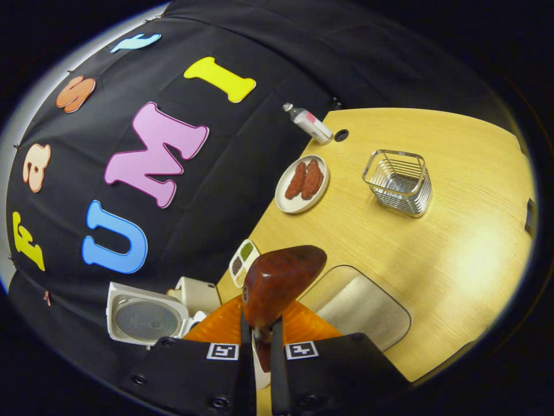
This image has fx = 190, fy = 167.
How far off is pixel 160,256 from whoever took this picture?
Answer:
0.623 meters
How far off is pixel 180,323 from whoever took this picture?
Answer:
0.393 meters
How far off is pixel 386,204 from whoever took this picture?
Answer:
0.328 meters
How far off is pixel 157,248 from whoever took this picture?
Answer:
0.611 meters
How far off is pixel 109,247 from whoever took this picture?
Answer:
0.499 meters
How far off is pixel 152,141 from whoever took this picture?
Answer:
0.511 meters
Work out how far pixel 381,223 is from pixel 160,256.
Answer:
0.768 meters
